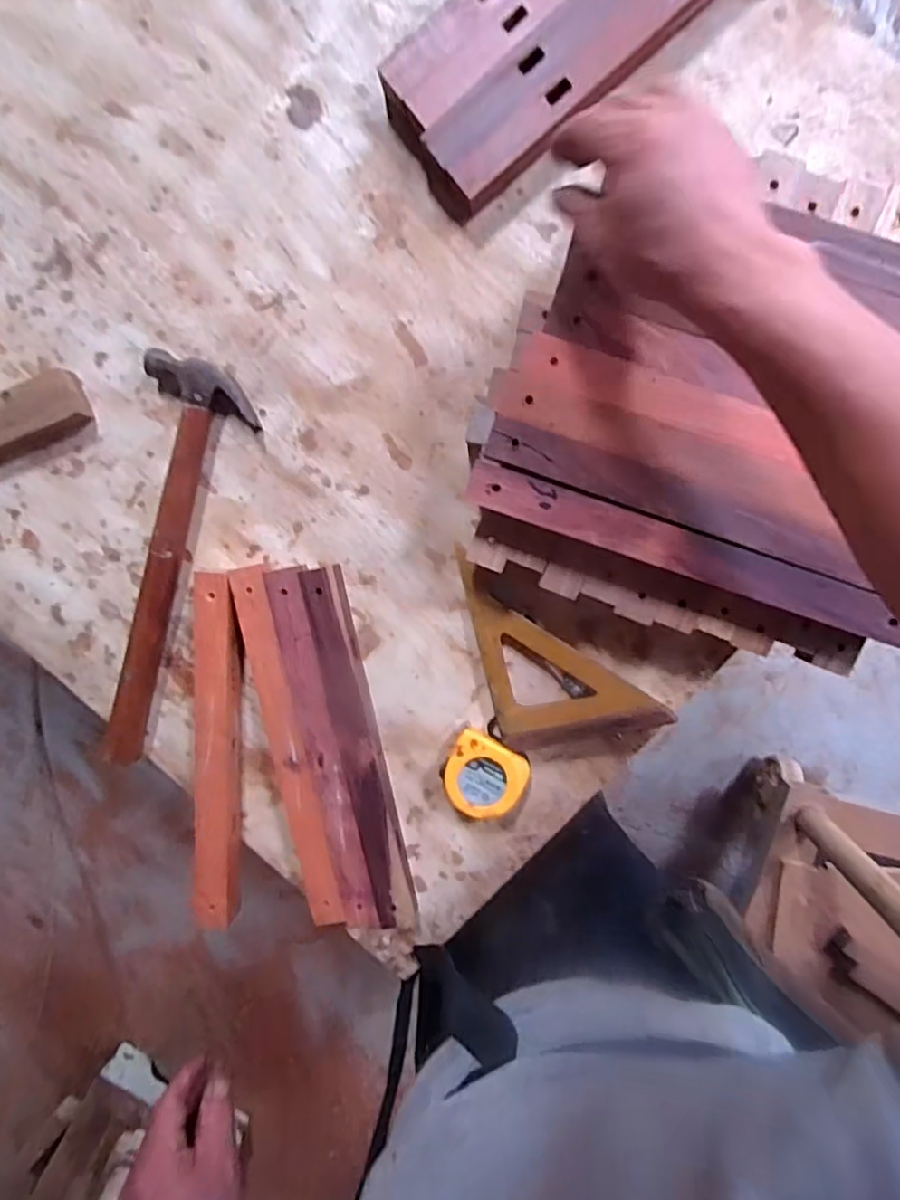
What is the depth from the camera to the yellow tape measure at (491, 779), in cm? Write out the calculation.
Edges: (476, 728), (476, 821)
Physical size parallel to the image plane ≈ 8.1 cm
Apparent size = 821 − 728 = 93 px
Focal length ≈ 610 px
Distance from the camera = focal length × physical size ÷ apparent size = 610 × 8.1 ÷ 93 = 53.1 cm
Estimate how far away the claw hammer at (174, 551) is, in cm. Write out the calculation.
Edges: (166, 350), (125, 765)
Physical size parallel to the image plane ≈ 37.1 cm
Apparent size = √((166 − 125)² + (765 − 350)²) = 417 px
Distance from the camera = focal length × physical size ÷ apparent size = 610 × 37.1 ÷ 417 = 54.3 cm
